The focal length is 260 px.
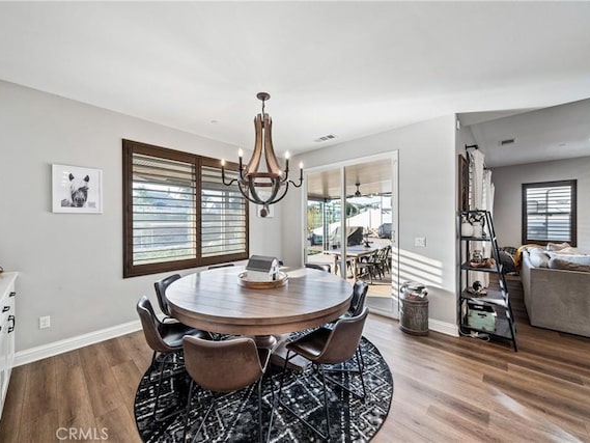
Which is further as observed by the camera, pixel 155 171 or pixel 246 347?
pixel 155 171

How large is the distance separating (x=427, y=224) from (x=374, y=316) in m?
1.54

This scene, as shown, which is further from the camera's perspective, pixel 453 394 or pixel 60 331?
pixel 60 331

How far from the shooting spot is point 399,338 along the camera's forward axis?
307cm

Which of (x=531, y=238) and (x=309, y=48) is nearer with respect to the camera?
(x=309, y=48)

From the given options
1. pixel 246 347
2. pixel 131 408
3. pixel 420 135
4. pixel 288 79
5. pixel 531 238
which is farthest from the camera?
pixel 531 238

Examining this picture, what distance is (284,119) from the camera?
340 centimetres

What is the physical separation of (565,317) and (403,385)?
102 inches

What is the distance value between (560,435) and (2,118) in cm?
518

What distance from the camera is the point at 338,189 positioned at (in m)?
4.49

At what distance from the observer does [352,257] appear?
14.1 feet

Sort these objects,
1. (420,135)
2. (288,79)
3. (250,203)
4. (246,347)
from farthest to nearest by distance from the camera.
(250,203) > (420,135) > (288,79) > (246,347)

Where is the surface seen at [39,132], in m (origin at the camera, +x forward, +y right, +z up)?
(2.64, -2.63, 0.92)

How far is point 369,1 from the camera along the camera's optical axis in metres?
1.57

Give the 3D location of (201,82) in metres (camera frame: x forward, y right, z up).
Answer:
(2.47, -0.90, 1.34)

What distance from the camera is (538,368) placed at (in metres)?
2.41

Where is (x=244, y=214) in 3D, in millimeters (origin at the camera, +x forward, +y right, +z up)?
(4678, -926, 132)

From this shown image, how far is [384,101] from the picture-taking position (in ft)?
9.45

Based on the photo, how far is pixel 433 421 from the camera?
5.86 ft

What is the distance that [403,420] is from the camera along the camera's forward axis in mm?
1797

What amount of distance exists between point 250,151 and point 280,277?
3023 millimetres

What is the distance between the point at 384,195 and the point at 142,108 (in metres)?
3.45

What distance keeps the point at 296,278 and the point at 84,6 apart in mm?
2559
